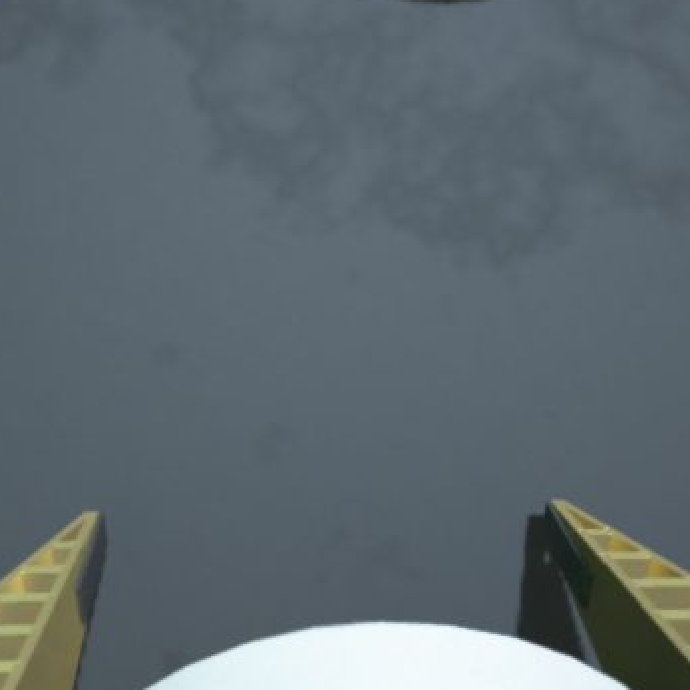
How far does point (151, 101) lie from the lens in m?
0.146

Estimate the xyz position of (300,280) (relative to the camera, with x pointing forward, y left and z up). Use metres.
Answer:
(0.146, 0.009, 0.014)

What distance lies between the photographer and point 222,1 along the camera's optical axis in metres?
0.149

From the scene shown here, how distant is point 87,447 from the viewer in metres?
0.140

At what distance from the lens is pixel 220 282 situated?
0.145m

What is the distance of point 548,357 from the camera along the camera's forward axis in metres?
0.149

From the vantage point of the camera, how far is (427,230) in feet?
0.490

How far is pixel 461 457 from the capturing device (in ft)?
0.480

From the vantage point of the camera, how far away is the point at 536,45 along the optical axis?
0.506 feet

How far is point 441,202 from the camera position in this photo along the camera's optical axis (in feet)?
0.492

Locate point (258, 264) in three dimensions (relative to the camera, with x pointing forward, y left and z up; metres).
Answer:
(0.146, 0.018, 0.017)

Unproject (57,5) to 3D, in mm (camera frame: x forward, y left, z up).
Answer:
(146, 65, 77)
